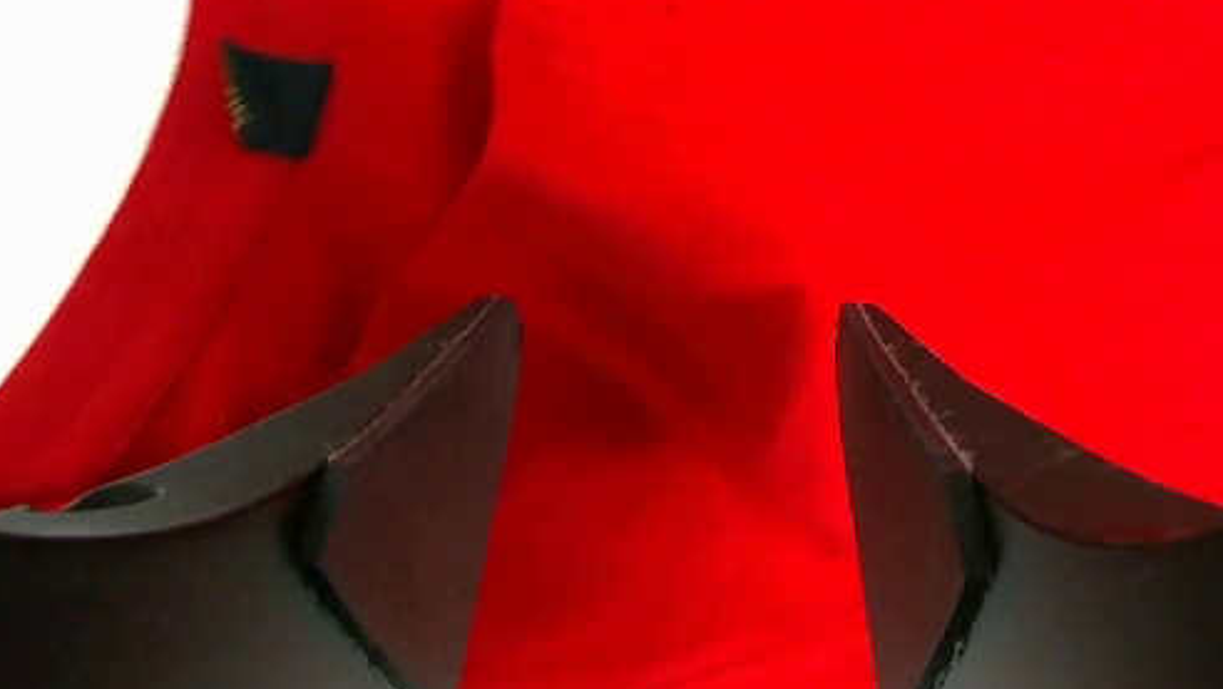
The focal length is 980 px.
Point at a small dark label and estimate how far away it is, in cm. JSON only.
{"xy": [274, 95], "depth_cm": 15.5}
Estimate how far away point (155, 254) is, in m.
0.16
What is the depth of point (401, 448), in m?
0.09
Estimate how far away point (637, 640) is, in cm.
20.0
